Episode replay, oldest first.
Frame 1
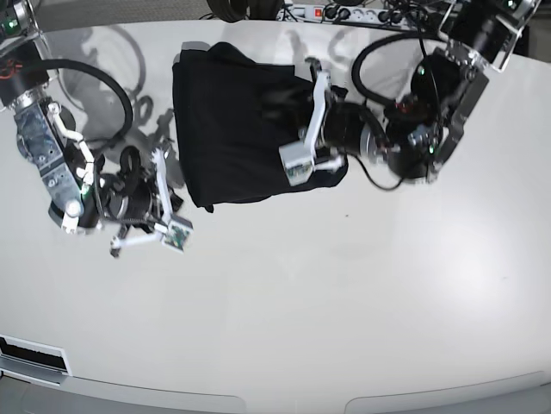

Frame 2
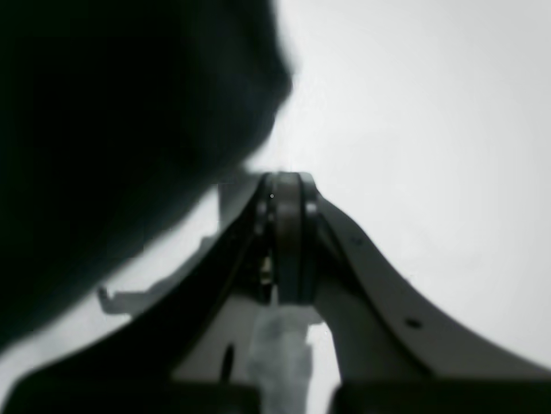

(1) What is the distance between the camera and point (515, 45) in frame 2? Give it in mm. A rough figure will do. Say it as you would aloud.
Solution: One hundred seventy-eight millimetres.
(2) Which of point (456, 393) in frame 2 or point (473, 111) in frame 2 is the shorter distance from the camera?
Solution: Point (456, 393) in frame 2.
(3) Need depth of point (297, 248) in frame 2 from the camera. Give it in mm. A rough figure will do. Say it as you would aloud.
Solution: Ninety-six millimetres.
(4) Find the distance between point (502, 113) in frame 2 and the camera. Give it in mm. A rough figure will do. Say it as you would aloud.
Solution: One hundred eighty-three millimetres.
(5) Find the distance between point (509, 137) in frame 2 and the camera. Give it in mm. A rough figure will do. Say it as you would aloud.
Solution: One hundred eighty-five millimetres.
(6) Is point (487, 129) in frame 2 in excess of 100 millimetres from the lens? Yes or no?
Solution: Yes.
